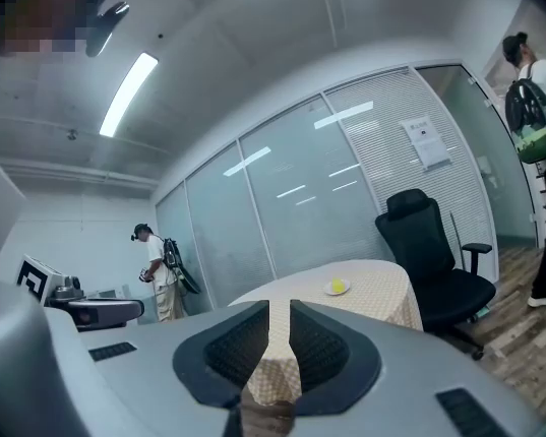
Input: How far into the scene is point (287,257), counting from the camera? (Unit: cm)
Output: That's 143.9 centimetres.
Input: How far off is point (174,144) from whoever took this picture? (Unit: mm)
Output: 2346 millimetres from the camera.
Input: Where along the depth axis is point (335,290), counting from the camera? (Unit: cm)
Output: About 59.1 centimetres.
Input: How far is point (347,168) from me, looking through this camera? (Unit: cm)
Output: The depth is 123.4 centimetres.
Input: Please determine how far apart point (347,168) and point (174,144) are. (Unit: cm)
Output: The distance is about 277.9 centimetres.
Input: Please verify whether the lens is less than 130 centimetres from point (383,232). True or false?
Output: True.
